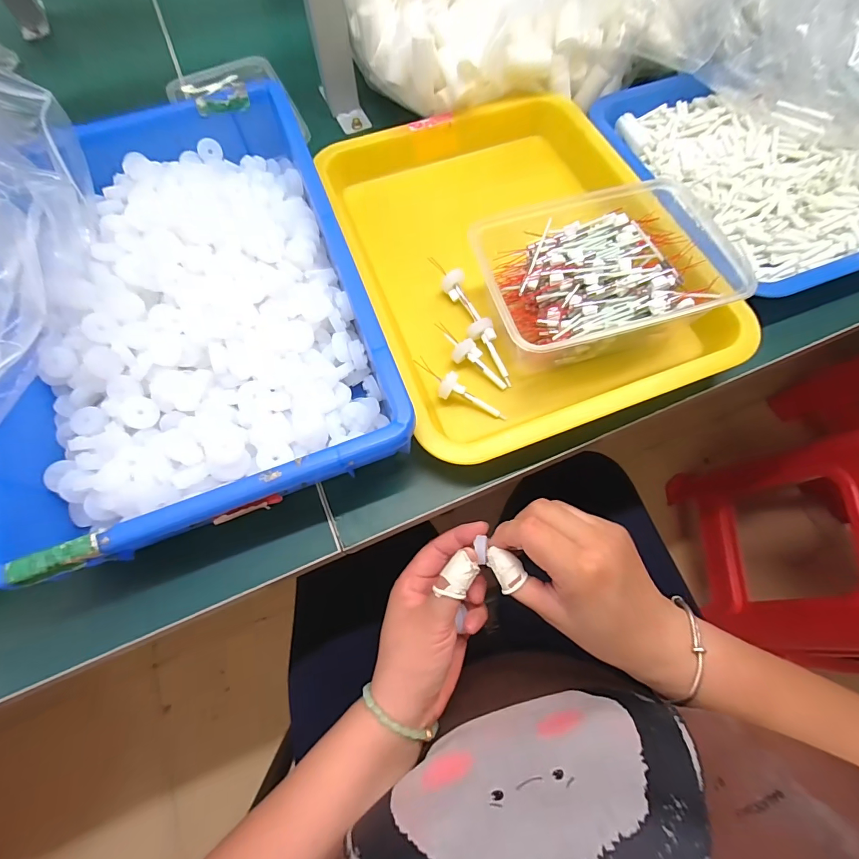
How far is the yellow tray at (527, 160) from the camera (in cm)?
34.9
